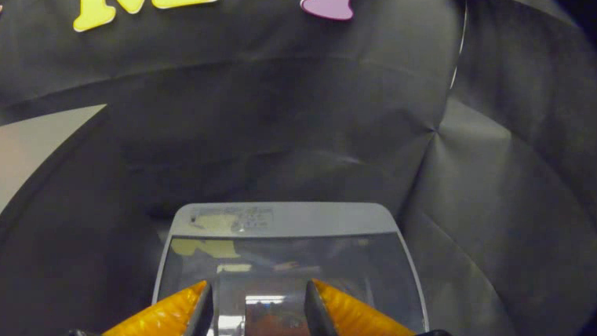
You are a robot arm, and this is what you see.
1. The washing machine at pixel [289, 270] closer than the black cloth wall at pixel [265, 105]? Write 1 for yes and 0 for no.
1
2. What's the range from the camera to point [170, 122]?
Depth: 63.1cm.
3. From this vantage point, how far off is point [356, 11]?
The camera is 51.7cm from point [356, 11].
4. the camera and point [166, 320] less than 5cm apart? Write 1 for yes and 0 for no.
0
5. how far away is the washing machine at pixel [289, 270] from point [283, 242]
Just about 4.7cm.
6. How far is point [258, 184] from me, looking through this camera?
About 89.5cm.
